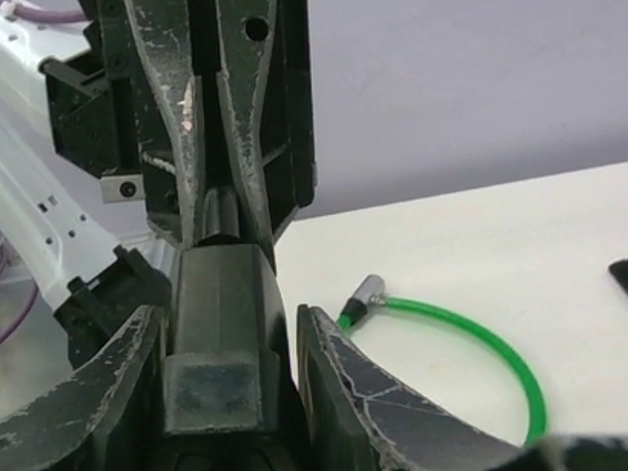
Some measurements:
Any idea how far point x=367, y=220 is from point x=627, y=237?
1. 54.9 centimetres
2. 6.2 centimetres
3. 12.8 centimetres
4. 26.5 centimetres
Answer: 4.
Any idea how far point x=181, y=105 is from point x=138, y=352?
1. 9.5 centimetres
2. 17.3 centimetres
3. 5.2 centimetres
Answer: 1.
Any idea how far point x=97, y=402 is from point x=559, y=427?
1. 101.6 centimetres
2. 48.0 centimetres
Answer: 2.
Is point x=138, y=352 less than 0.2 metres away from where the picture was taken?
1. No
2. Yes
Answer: 2.
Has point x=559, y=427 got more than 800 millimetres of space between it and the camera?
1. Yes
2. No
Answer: 2.
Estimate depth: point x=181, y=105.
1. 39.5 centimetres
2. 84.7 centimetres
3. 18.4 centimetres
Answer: 3.
